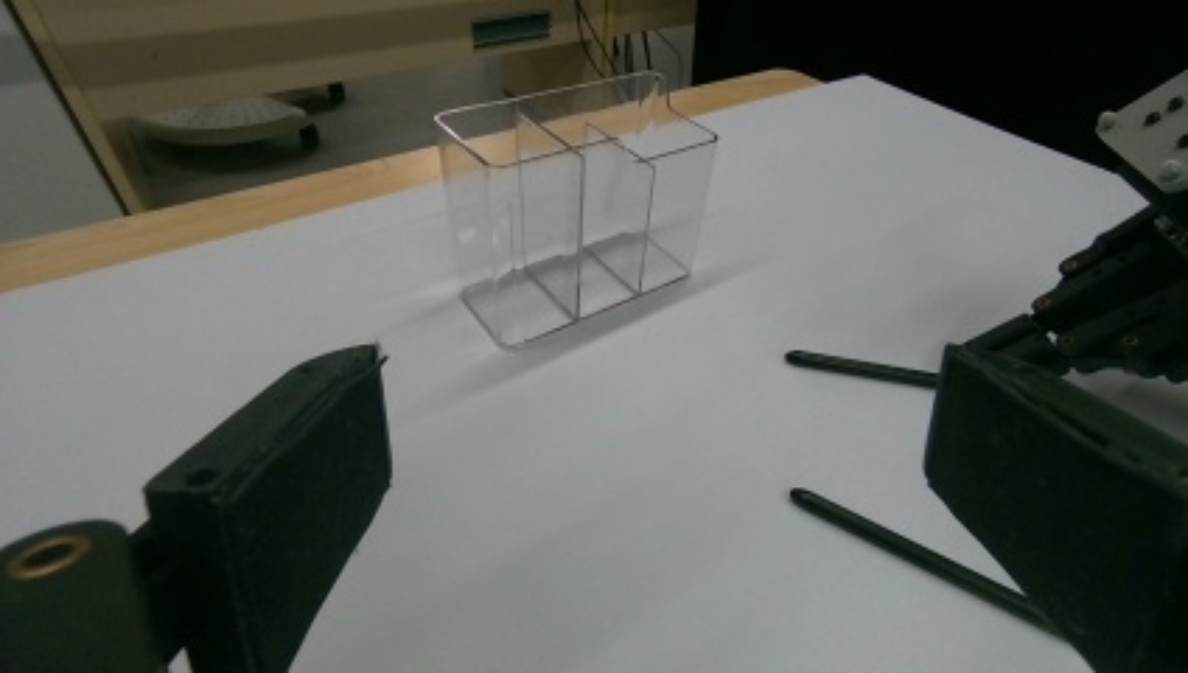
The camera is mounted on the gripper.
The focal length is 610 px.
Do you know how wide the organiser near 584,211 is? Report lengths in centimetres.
13.3 cm.
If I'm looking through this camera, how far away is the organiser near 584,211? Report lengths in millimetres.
278 mm.
